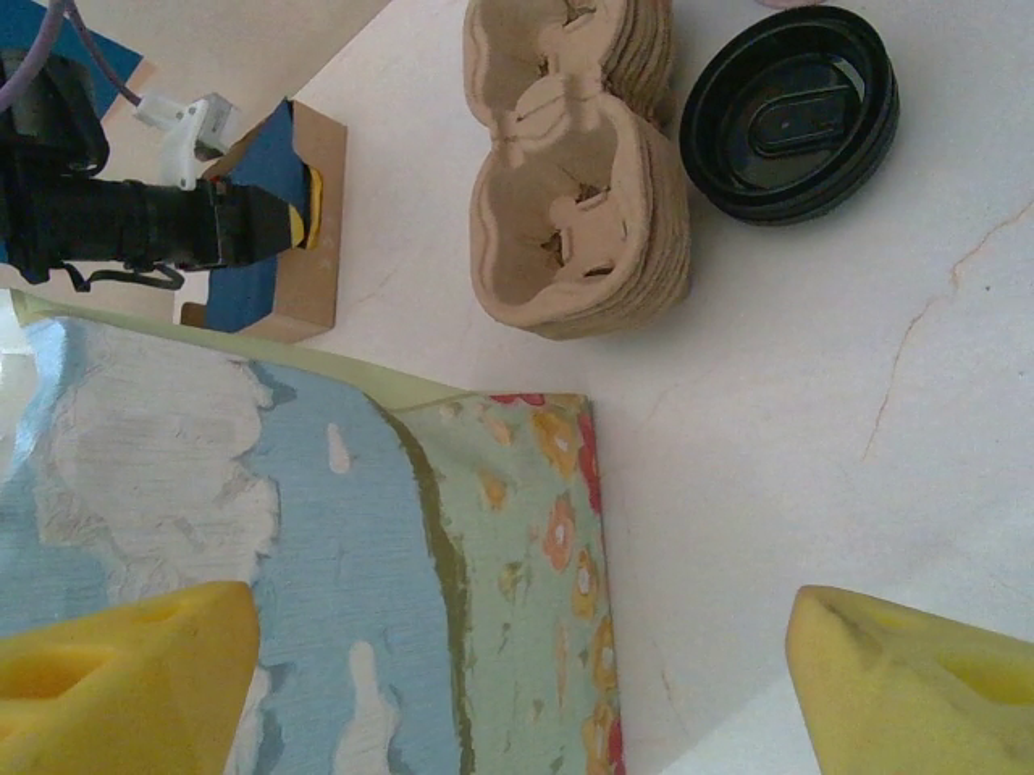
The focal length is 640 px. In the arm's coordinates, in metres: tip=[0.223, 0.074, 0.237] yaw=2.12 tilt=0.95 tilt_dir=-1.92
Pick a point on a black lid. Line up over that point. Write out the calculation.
Black lid: pixel (789, 113)
Spot straight below the gripper: (879, 562)
Offset right in the picture ≈ -0.010 m
Offset up in the picture ≈ 0.201 m
Picture right, in the arm's axes = (cos(yaw), sin(yaw)) = (cos(2.12), sin(2.12)) = (-0.522, 0.853)
Picture up, in the arm's axes = (-sin(yaw), cos(yaw)) = (-0.853, -0.522)
Move = offset right · picture right + offset up · picture up = -0.010 · (-0.522, 0.853) + 0.201 · (-0.853, -0.522) = (-0.166, -0.113) m
Target = tip + move = (0.223, 0.074) + (-0.166, -0.113) = (0.057, -0.039) m
Length of the move = √((-0.166)² + (-0.113)²) = 0.201 m
Lined up before the move (within 0.02 m)? 0.201 ≥ 0.02, so no
